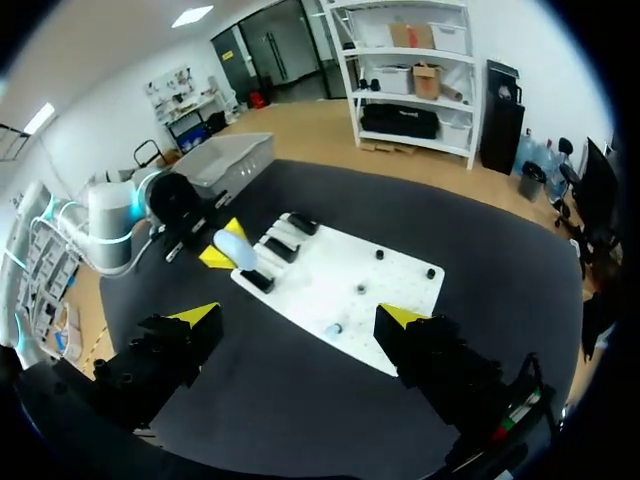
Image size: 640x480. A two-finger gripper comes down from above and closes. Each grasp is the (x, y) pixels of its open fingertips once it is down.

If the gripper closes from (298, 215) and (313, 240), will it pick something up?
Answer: Yes

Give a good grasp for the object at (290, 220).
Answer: [[297, 236], [312, 218]]

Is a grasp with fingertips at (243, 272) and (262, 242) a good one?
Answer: No

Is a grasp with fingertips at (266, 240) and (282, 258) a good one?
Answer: No

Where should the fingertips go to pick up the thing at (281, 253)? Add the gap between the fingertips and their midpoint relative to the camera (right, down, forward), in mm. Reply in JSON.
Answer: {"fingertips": [[277, 265], [292, 245]], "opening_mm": 41, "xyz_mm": [-33, 34, 331]}

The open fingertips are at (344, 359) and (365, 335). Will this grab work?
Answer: No

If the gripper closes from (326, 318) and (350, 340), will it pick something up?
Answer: Yes

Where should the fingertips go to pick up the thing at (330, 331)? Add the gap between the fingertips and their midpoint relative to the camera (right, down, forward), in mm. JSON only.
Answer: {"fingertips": [[326, 324], [344, 341]], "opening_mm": 32, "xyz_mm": [35, 120, 234]}

